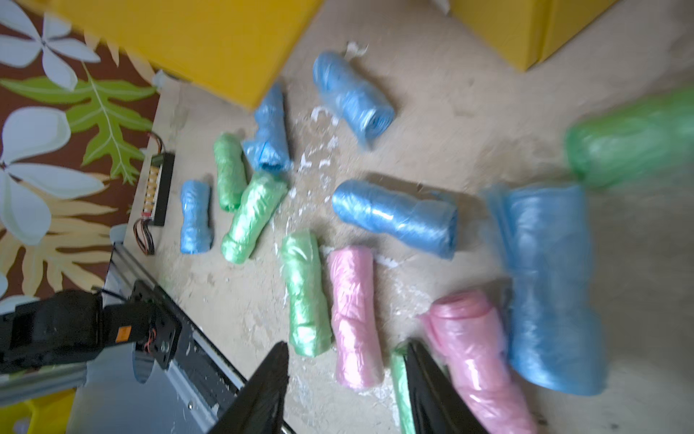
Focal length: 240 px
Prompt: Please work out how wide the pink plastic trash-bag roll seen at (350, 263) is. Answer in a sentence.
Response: A grasp on the pink plastic trash-bag roll seen at (350, 263) requires a jaw opening of about 1.4in.

